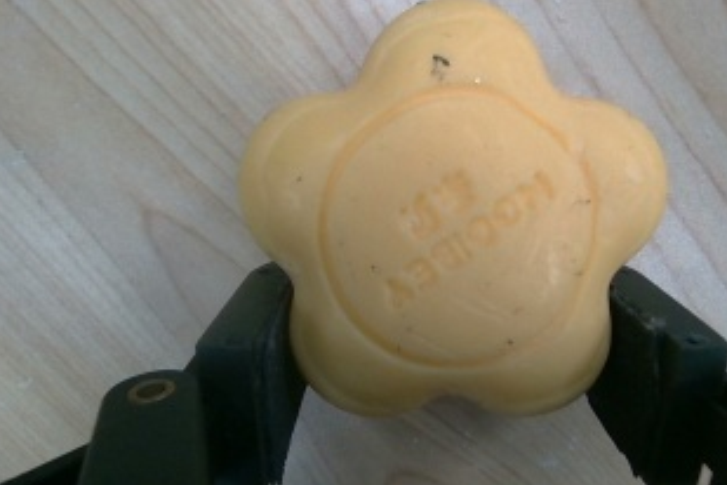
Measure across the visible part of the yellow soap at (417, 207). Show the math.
Physical size ~ 6.0 cm
Opposite edges: (289, 104), (603, 356)
Size in the image = sqrt((603 - 289)**2 + (356 - 104)**2) = 403 px
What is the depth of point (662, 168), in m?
0.075
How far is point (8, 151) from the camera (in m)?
0.101
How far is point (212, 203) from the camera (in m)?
0.103
